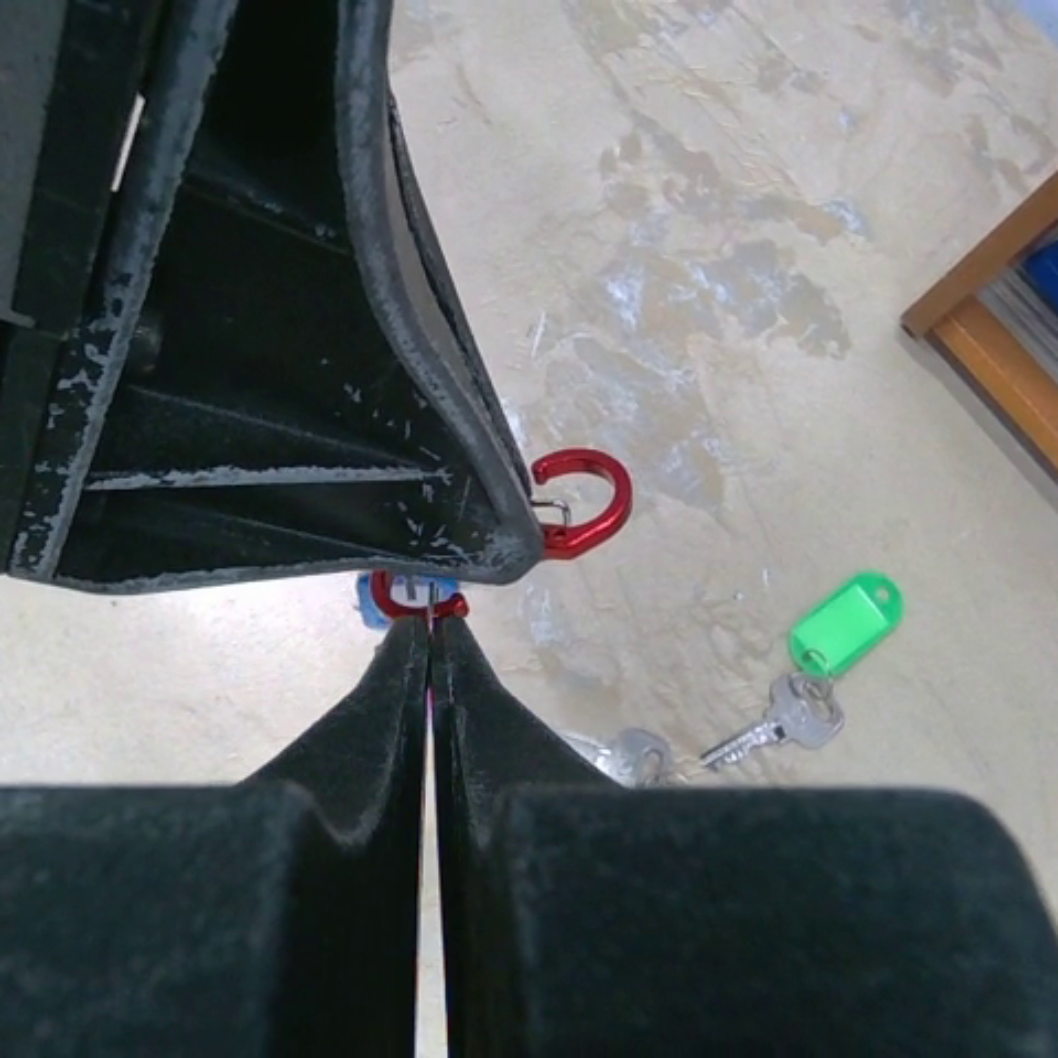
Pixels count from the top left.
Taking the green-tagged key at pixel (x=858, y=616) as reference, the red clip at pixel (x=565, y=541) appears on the left side in the photo.
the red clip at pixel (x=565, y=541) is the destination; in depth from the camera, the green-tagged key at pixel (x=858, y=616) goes closer
